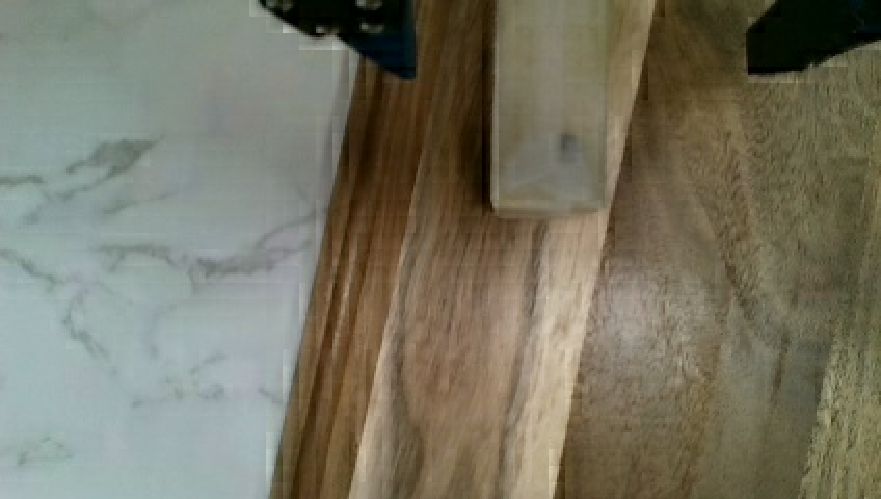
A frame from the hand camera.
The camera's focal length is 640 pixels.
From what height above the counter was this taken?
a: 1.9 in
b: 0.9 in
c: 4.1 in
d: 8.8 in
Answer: d
